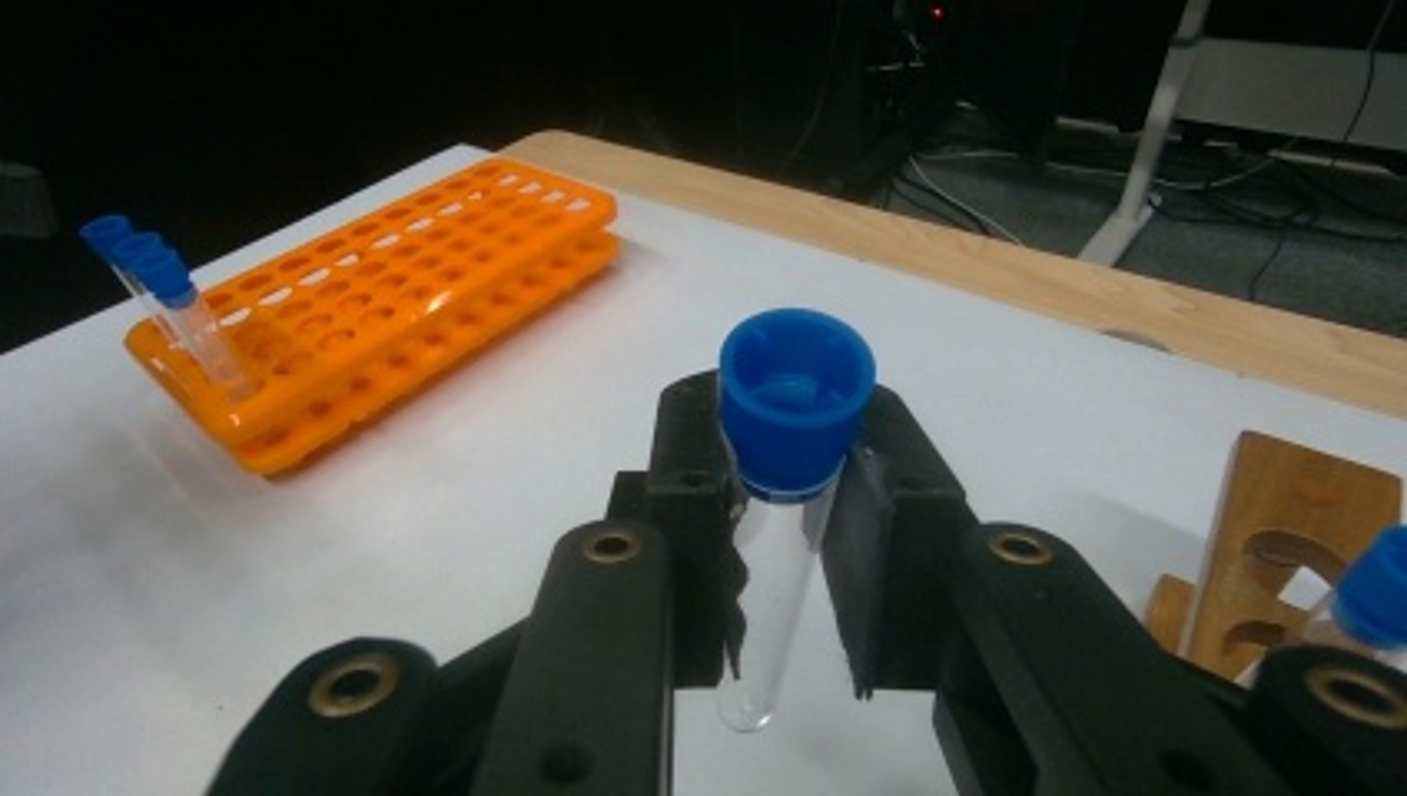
**Question:** Which has more distance from the camera: the blue-capped tubes or the orange rack located at 396,247?
(A) the blue-capped tubes
(B) the orange rack
**Answer:** B

**Question:** How long is it, the orange rack located at 396,247?
(A) 42.8 cm
(B) 23.6 cm
**Answer:** B

**Question:** Given the blue cap and the wooden rack located at 1289,515, return the one farther from the camera.
(A) the blue cap
(B) the wooden rack
**Answer:** B

